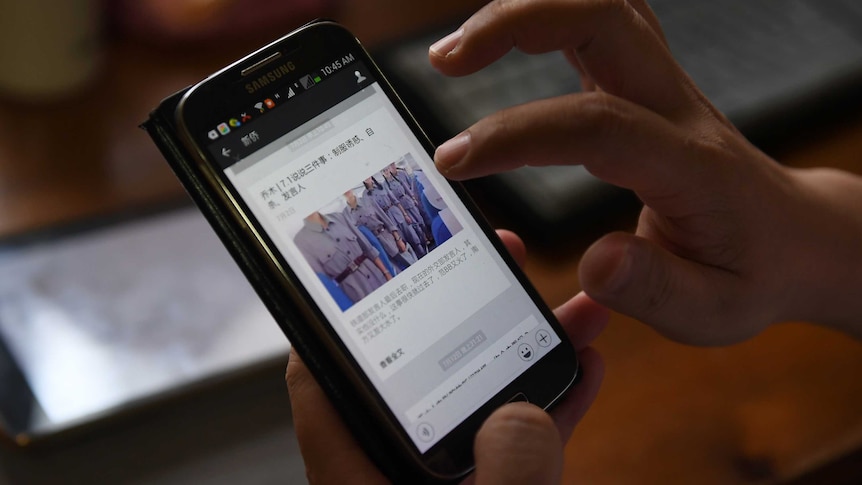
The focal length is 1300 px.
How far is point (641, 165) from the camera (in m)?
0.365
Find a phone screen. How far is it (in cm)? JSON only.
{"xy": [380, 244], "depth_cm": 38.3}
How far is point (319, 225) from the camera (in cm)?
37.6
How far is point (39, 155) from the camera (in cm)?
49.9
